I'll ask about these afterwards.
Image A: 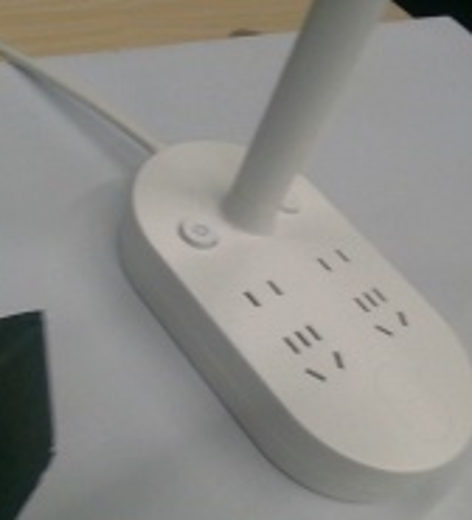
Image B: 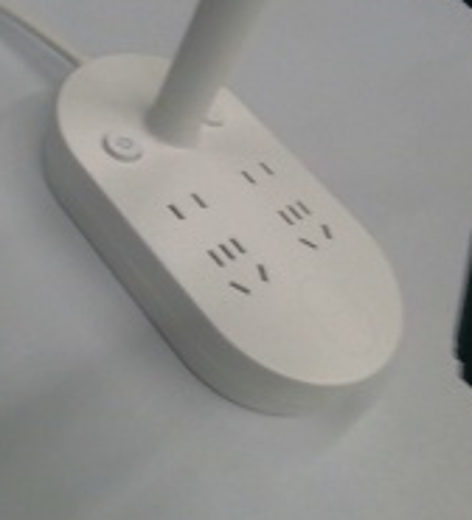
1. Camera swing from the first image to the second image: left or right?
Right
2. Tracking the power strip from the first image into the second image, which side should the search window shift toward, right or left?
Left
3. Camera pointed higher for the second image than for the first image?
No
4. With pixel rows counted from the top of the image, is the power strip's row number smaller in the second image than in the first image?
Yes
